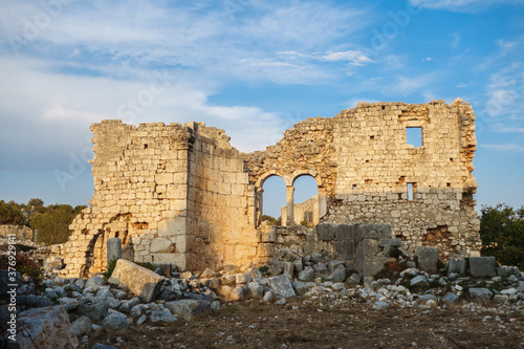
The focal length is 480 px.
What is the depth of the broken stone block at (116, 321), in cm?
696.9
